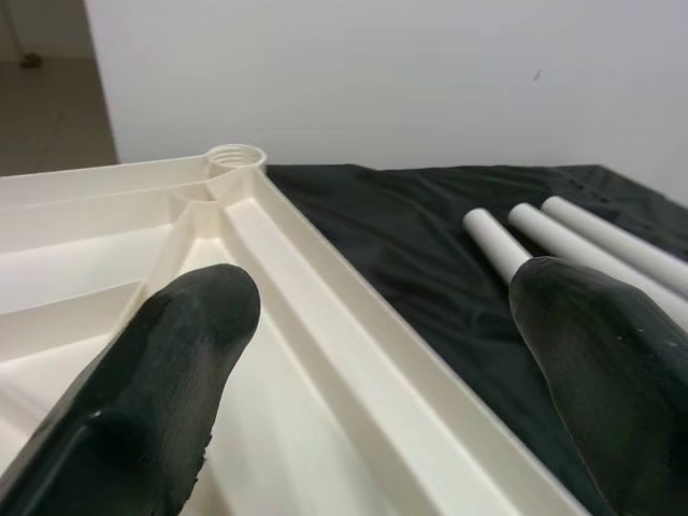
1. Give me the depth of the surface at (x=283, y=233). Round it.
35 cm
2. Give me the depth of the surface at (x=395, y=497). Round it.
19 cm
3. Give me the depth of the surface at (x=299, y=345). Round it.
26 cm
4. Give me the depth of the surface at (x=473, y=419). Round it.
22 cm
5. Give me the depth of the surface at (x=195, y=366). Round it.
7 cm
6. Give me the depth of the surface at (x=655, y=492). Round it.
6 cm
